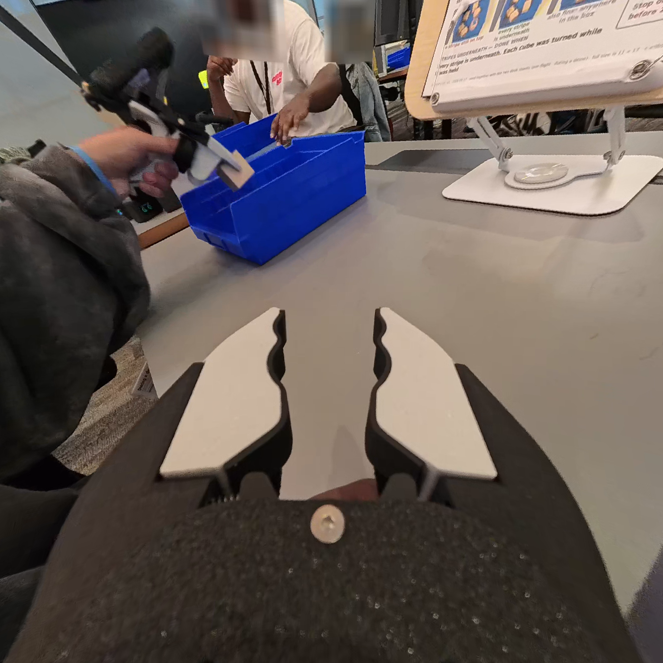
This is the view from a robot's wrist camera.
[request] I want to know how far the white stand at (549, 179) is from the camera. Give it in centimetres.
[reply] 37.7 centimetres.
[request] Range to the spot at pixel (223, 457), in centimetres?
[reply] 6.4 centimetres.
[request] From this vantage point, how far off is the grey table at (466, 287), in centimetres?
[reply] 29.0 centimetres.
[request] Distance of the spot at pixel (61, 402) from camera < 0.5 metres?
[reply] Yes.
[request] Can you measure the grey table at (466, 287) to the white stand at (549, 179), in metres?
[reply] 0.237 metres.
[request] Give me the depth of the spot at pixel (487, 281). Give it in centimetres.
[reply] 28.9 centimetres.
